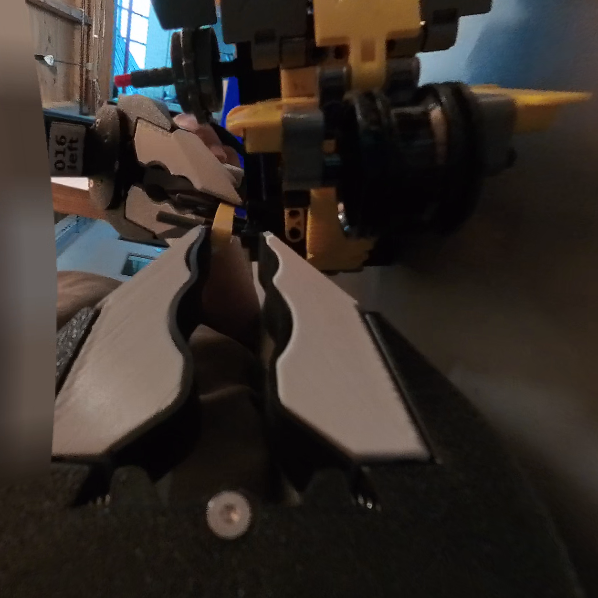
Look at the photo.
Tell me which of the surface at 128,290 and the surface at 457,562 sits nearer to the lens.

The surface at 457,562

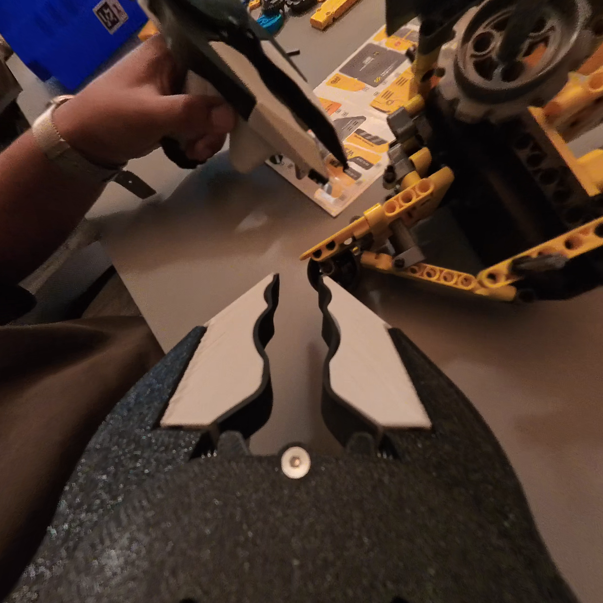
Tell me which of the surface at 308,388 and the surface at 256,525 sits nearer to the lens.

The surface at 256,525

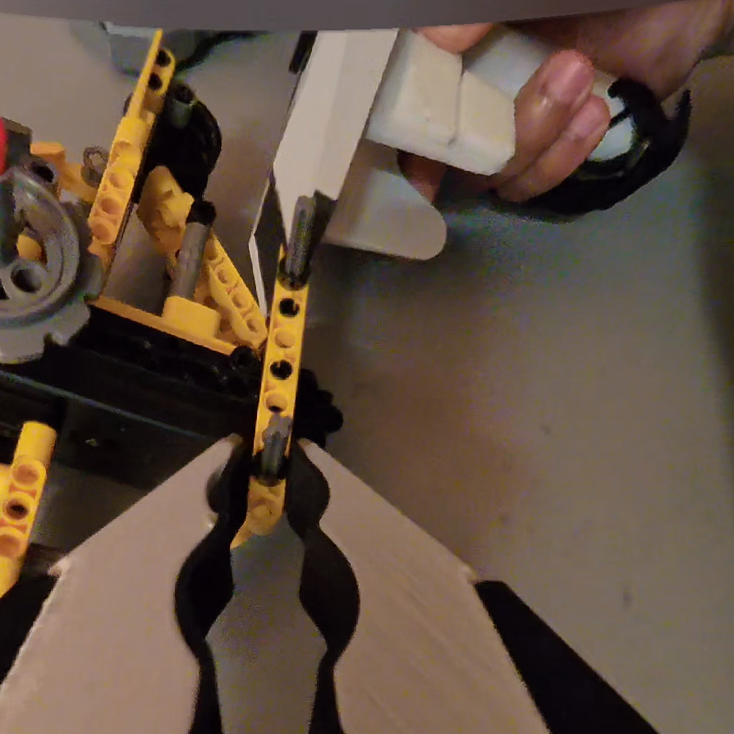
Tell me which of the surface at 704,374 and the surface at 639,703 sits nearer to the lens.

The surface at 639,703

